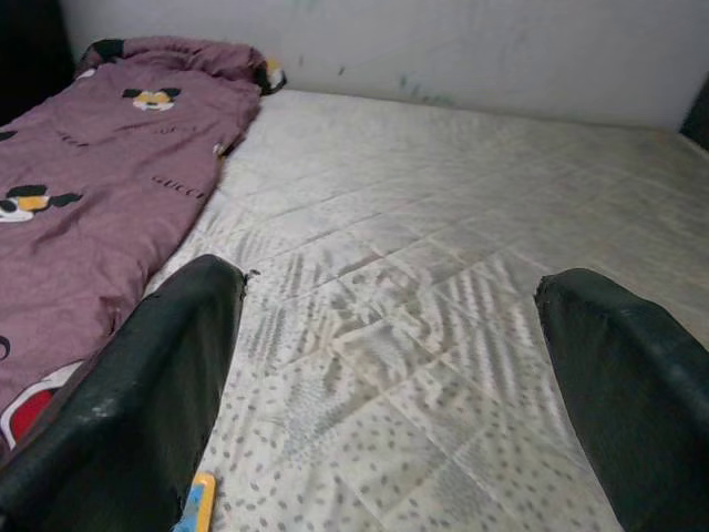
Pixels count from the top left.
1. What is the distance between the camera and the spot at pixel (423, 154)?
about 105.1 cm
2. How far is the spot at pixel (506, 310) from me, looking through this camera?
about 64.2 cm
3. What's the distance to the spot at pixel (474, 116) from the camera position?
about 129.7 cm
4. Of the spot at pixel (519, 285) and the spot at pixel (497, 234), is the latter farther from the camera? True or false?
true
